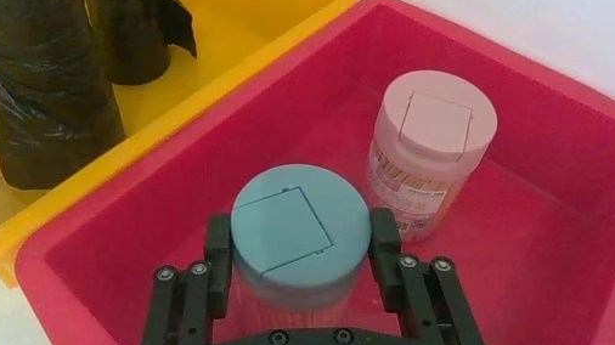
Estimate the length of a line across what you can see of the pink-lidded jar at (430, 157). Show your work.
True span ≈ 4.5 cm
Endpoints: (374, 128), (467, 177)
Span in the image = sqrt((467 - 374)^2 + (177 - 128)^2) = 105 px
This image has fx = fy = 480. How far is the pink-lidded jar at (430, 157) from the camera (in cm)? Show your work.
Depth = focal length * true span / span in the image = 480 * 4.5 / 105 = 20.6 cm
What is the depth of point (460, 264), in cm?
24.4
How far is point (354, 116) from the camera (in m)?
0.31
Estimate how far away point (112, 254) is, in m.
0.20
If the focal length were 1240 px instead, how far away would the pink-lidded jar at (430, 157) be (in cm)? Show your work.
Depth = focal length * true span / span in the image = 1240 * 4.5 / 105 = 53.1 cm
